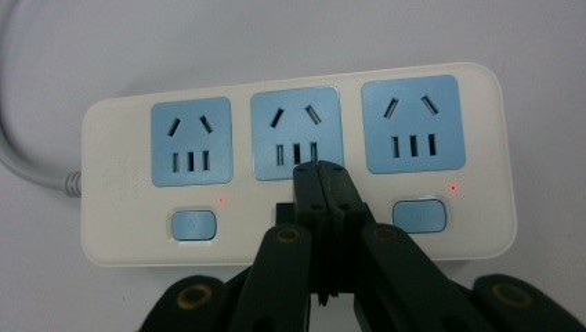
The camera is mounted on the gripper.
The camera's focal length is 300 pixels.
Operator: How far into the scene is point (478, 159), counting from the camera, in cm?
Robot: 10.4
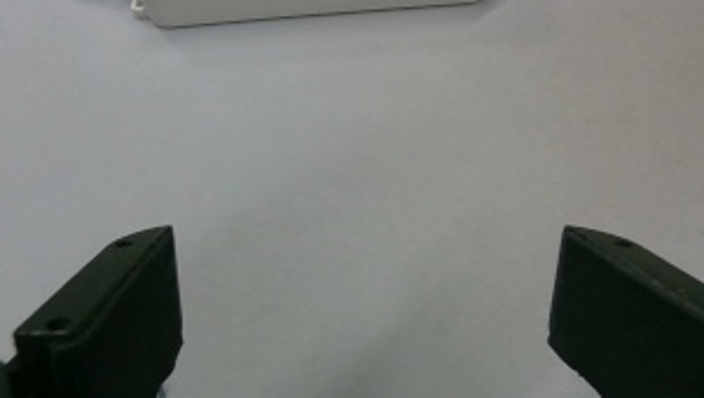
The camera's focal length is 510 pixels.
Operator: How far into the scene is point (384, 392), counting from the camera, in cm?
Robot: 14.6
